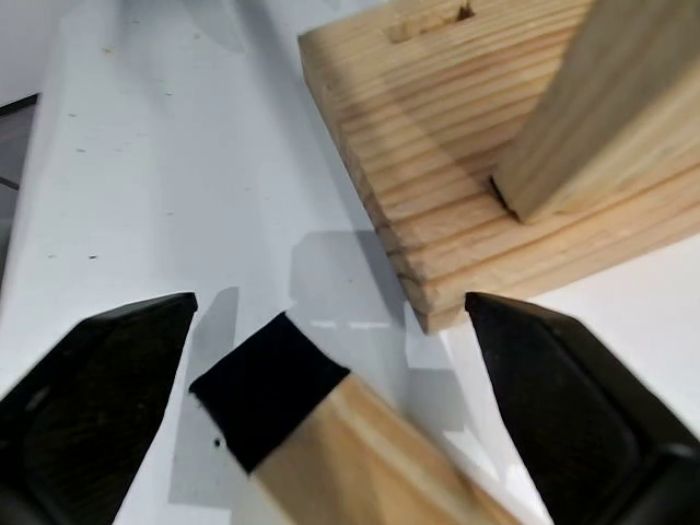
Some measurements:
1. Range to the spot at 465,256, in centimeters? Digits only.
9.3
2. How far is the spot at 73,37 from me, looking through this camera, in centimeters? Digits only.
21.4
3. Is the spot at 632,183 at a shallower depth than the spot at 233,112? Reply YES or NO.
YES
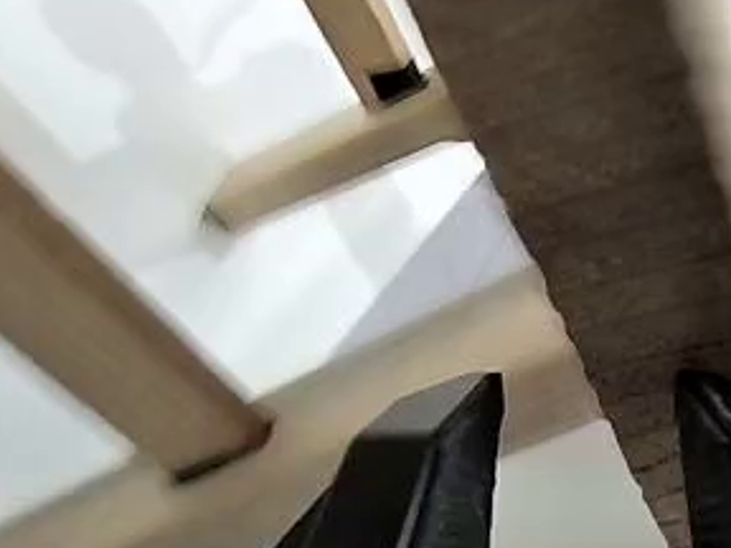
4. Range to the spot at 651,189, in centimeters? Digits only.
7.6
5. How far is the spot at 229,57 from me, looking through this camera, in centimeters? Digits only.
41.6
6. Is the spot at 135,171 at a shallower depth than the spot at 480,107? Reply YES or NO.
NO
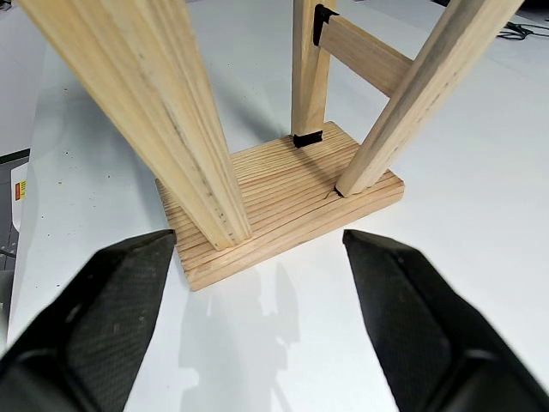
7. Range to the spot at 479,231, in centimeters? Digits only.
25.4
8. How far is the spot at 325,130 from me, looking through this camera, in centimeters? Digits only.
31.6
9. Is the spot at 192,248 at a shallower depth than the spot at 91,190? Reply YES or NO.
YES
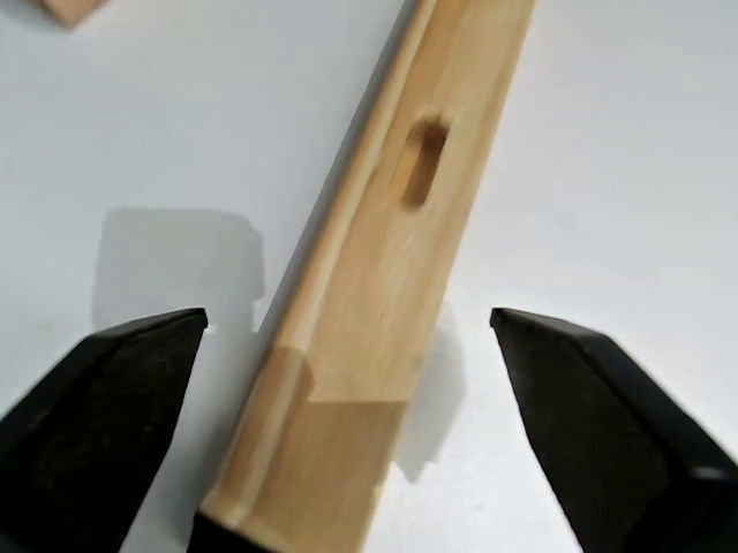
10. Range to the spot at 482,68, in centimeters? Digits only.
11.7
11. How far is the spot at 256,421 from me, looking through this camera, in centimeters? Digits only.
8.5
